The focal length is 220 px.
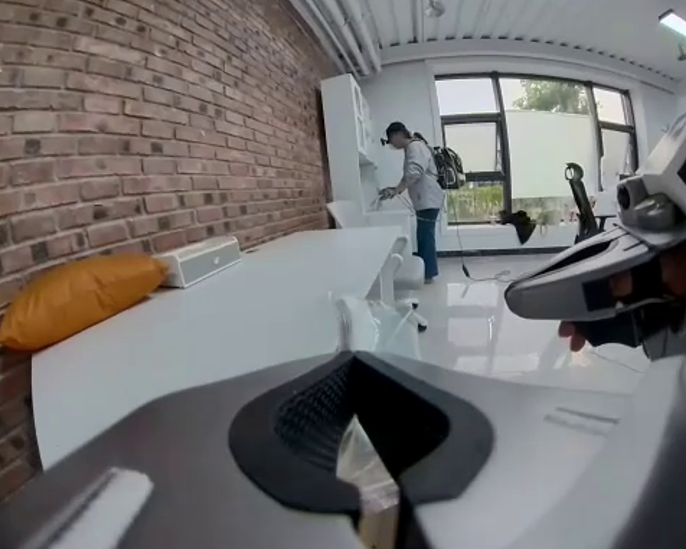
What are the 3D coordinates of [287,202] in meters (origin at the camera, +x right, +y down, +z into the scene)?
(-0.323, -0.410, 1.193)

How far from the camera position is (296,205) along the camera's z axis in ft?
4.208

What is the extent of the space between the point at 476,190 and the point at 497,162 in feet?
1.789

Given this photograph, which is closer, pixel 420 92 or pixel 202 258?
pixel 202 258

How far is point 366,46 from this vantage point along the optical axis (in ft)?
5.004

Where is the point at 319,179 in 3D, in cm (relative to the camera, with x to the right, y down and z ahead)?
(-19.1, -73.5, 158.7)

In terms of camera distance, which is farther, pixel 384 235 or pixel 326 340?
pixel 384 235

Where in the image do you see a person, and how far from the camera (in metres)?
[418, 193], 1.733 metres

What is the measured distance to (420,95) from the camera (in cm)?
217.4

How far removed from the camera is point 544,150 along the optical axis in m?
2.113

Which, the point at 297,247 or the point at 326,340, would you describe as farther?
the point at 297,247

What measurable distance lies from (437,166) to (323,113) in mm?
1124

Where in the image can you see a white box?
(201, 261)

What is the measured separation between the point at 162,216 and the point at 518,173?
3738mm

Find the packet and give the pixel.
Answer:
(356, 451)

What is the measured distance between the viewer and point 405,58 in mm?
1927

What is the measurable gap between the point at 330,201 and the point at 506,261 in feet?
7.409

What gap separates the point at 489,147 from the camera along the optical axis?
238.1 cm

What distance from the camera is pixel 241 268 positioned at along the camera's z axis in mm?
602

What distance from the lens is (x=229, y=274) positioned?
0.559 metres
